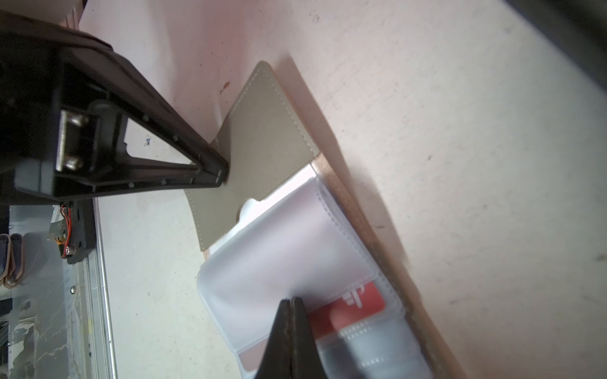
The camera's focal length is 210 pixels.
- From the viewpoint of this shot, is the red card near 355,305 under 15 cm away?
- yes
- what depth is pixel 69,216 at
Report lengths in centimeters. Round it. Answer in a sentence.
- Pixel 69,216 sits 27 cm from the camera.
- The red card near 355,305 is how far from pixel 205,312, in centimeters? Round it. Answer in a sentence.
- The real-world distance between pixel 205,312 and the red card near 355,305 is approximately 11 cm.
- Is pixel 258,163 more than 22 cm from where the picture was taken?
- no
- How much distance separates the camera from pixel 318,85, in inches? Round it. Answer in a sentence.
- Relative to the camera, pixel 318,85 sits at a depth of 4 in.
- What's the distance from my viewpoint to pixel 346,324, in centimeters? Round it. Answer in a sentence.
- Pixel 346,324 appears at a camera distance of 8 cm.
